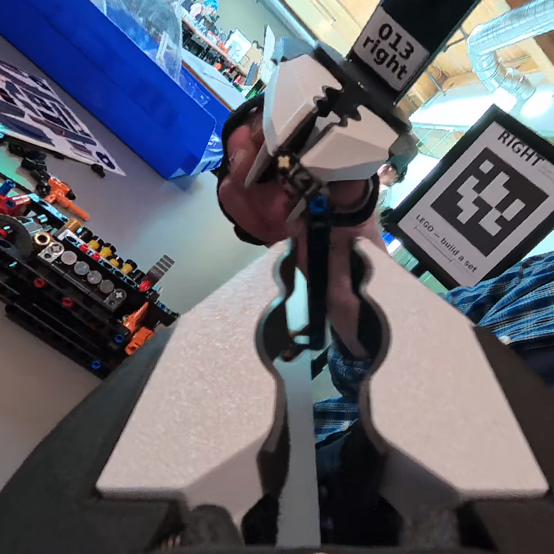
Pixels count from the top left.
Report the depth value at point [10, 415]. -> ~19.9 cm
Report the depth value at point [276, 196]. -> ~24.7 cm
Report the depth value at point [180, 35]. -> ~49.3 cm
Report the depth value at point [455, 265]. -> ~78.4 cm
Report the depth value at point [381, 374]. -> ~8.0 cm
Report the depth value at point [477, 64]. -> ~417.8 cm
